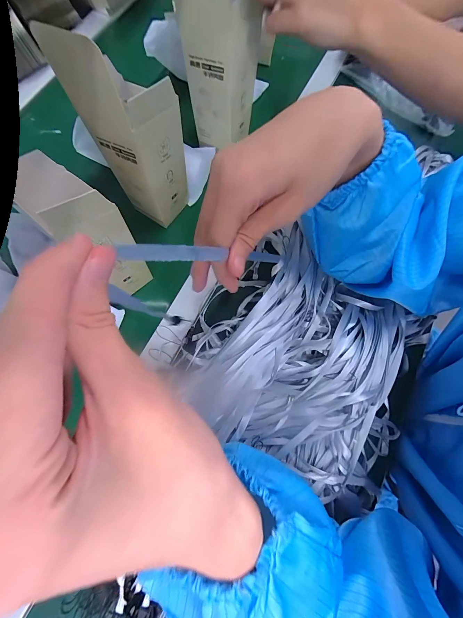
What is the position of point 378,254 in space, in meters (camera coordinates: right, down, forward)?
(0.156, -0.057, 0.294)

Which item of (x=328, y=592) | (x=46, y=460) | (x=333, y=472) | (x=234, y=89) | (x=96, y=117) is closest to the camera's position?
(x=46, y=460)

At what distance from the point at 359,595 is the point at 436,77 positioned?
1.594 feet

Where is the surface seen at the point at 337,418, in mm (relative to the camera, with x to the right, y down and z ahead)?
(118, 121, 308)

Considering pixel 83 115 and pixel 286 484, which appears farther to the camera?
pixel 83 115

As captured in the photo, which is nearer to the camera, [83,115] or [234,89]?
[83,115]

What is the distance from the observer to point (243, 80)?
14.55 inches

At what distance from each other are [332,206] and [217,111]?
10.71 inches

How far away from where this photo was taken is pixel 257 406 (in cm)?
32.7

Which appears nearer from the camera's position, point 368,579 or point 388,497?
point 368,579

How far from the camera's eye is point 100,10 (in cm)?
56.2

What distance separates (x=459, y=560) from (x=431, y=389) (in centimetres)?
16.2

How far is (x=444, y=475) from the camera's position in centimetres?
26.4

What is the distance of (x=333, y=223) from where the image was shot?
0.229 meters

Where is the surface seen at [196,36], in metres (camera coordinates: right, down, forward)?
(-0.039, -0.308, 0.313)

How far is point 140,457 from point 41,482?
2.9cm

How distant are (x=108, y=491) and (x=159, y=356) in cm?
29.5

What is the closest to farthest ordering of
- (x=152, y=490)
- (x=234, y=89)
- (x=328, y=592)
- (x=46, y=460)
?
(x=46, y=460)
(x=152, y=490)
(x=328, y=592)
(x=234, y=89)

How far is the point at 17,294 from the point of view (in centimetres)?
7.3

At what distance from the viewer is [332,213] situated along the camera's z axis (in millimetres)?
225

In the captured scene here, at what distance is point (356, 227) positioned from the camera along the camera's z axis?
0.231m

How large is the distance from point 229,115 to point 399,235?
0.296 metres

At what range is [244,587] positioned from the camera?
11.9cm
